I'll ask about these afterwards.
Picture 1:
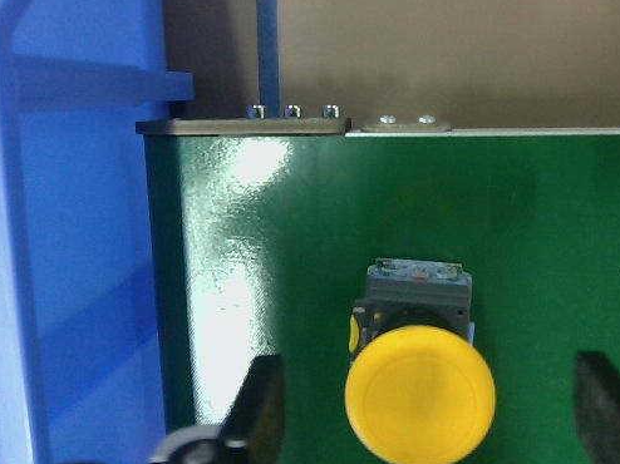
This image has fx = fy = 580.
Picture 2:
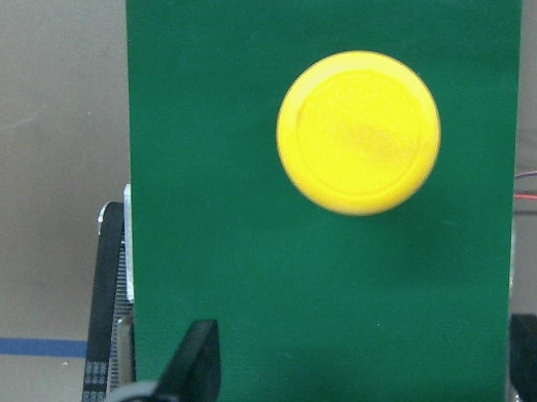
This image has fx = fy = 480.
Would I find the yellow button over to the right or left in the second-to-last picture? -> right
